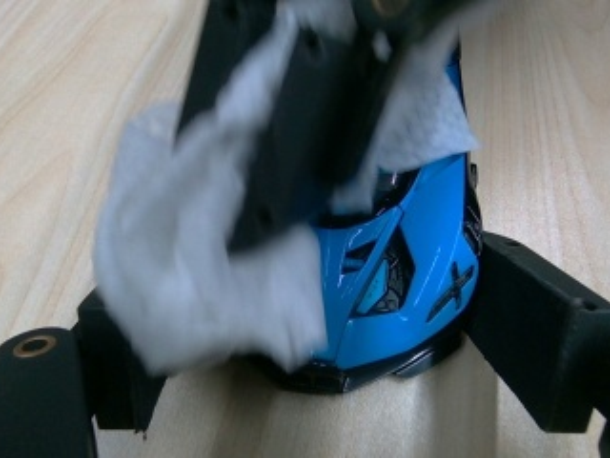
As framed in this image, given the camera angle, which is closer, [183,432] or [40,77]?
[183,432]

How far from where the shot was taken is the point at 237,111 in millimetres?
67

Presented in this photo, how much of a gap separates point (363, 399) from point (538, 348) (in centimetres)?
4.3

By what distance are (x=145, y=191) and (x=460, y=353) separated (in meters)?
0.081

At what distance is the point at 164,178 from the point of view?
66mm

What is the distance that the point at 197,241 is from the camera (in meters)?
0.068

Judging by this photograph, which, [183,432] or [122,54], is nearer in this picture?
[183,432]

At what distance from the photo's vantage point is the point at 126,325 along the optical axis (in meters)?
0.059

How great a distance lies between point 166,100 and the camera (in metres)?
0.143

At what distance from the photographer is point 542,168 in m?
0.126

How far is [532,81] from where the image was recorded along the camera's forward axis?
14.3cm

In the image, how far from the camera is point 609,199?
121 mm

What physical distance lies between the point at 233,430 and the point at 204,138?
0.067 metres

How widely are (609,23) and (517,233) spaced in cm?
10.0

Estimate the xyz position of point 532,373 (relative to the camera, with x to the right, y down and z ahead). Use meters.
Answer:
(0.038, 0.024, 0.070)

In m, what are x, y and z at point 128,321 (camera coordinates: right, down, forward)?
(-0.026, 0.014, 0.060)

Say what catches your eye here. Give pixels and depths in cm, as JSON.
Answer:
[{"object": "small blue toy car", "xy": [395, 287], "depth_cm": 8.5}]
